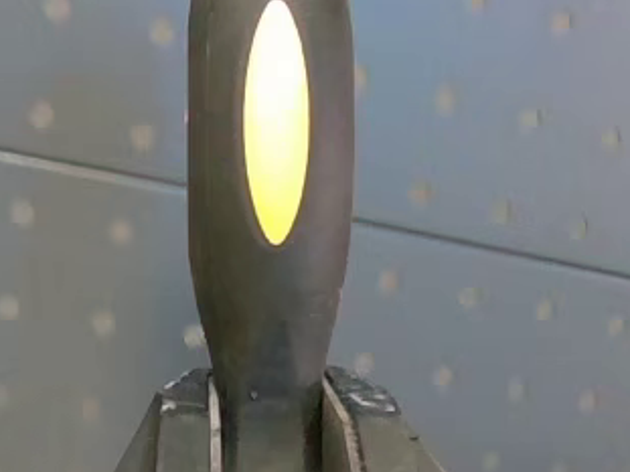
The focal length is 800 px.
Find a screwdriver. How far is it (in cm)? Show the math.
Pixel: (268, 134)
Endpoints: (197, 294), (339, 294)
Size in the image = 339 - 197 = 142 px
Actual size ~ 2.0 cm
Distance = focal length * actual size / size in the image = 800 * 2.0 / 142 = 11.3 cm
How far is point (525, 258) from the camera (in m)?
0.22
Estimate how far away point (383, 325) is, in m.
0.22
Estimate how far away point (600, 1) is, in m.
0.21
